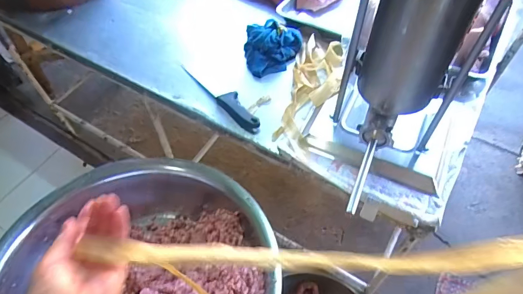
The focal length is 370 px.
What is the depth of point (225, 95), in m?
0.90
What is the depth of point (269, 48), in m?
0.93
